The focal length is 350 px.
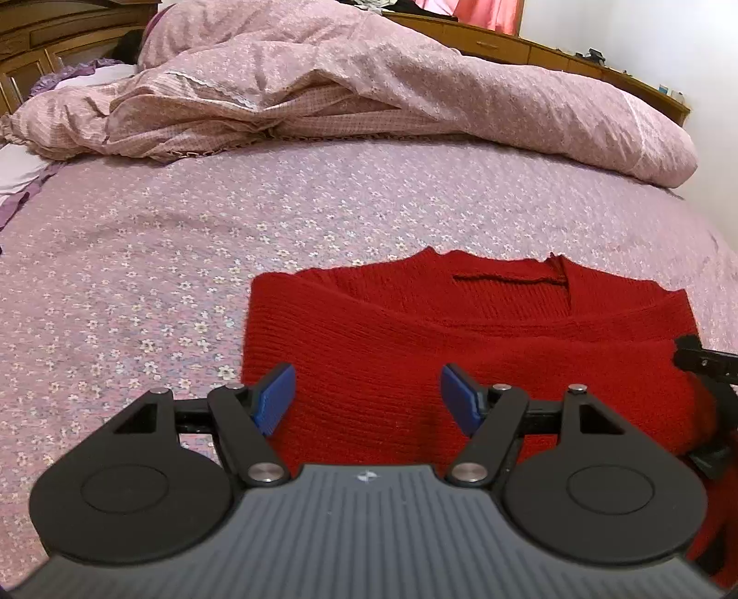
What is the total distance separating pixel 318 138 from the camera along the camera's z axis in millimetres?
527

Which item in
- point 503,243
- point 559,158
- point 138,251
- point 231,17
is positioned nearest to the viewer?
point 138,251

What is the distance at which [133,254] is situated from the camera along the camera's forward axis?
290 mm

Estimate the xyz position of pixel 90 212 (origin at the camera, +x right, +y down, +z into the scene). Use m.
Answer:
(-0.380, -0.105, 0.348)

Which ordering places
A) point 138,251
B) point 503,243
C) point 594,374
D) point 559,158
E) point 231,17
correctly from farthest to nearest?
point 231,17, point 559,158, point 503,243, point 138,251, point 594,374

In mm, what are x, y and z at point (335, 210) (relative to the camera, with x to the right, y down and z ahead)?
(-37, -87, 370)

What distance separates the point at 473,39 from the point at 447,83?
1.836 m

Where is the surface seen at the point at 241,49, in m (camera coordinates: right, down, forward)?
(-0.235, -0.443, 0.489)

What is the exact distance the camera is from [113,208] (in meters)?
0.356

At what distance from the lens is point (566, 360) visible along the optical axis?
193 mm

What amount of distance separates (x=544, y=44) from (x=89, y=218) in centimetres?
293.4

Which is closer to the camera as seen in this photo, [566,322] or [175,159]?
[566,322]

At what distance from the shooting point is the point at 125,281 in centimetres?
26.0

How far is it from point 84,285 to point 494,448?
0.356m

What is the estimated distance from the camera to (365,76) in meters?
0.464

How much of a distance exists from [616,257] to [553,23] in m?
2.665

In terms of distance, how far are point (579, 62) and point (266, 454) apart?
2529 mm

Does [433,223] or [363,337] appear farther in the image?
[433,223]

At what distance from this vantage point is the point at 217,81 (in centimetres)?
45.0

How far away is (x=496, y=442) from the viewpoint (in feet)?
0.229

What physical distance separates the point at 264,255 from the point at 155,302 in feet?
0.353

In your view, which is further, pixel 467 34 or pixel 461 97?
pixel 467 34

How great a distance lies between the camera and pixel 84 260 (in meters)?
0.278
